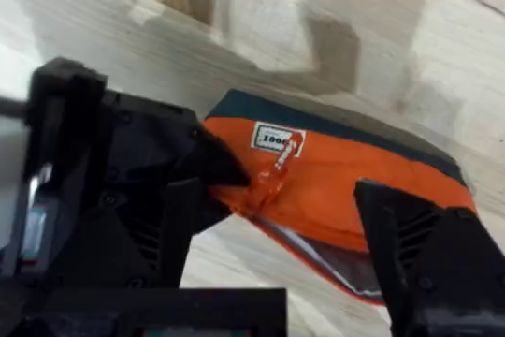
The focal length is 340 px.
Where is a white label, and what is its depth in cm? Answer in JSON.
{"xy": [271, 135], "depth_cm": 24.3}
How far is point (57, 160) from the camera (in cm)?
15.4
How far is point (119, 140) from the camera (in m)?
0.171
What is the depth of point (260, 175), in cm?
22.3
